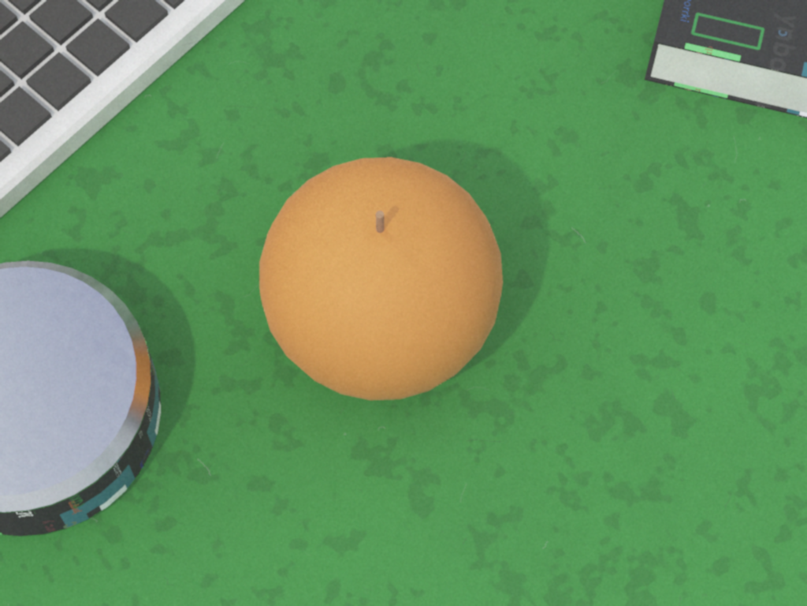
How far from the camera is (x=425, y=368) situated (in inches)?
21.44

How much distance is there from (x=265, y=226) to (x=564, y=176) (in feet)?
0.35

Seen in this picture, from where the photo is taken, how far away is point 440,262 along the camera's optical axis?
0.54m

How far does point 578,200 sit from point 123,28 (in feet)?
0.57

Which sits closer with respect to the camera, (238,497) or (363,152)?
(238,497)

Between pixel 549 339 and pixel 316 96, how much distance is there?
0.12 metres

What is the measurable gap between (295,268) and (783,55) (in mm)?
196

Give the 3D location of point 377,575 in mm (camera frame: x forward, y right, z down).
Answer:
(565, -8, 87)

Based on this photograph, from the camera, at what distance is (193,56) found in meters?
0.64

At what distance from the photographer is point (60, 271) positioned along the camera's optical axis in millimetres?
570

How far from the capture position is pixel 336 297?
53.2cm

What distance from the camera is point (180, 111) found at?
63.3cm

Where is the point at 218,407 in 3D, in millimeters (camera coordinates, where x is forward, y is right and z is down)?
(588, -62, 35)

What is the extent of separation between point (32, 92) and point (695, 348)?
24.7 centimetres

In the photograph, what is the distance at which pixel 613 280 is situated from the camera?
607 mm

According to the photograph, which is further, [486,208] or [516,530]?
[486,208]

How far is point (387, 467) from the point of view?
579mm

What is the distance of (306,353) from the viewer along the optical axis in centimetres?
54.6

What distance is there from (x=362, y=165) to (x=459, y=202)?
3.3cm

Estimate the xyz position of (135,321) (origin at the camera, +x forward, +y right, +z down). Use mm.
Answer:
(566, -86, 6)

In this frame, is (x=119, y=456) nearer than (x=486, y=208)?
Yes
